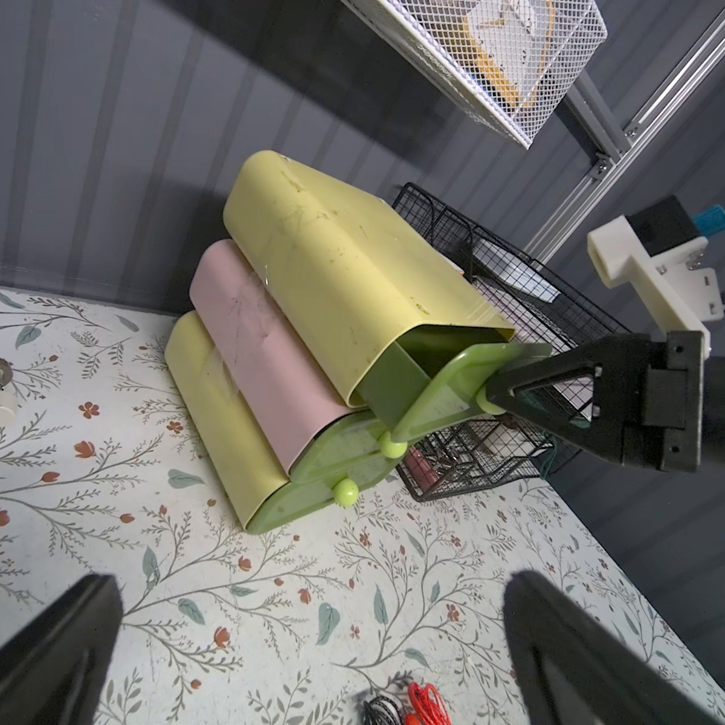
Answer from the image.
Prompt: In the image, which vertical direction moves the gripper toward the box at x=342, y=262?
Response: up

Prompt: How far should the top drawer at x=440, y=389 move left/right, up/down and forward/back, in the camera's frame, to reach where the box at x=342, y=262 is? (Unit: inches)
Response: left by 2.1, up by 2.9, forward by 1.1

